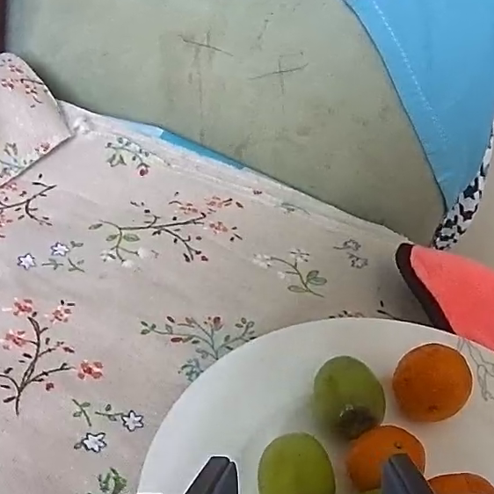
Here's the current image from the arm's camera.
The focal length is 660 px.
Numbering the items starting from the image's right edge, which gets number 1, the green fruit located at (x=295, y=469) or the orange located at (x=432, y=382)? the orange
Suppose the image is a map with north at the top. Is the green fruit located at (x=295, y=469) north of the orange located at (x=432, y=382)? no
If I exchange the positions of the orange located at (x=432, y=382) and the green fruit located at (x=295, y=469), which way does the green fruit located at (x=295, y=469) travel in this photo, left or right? right
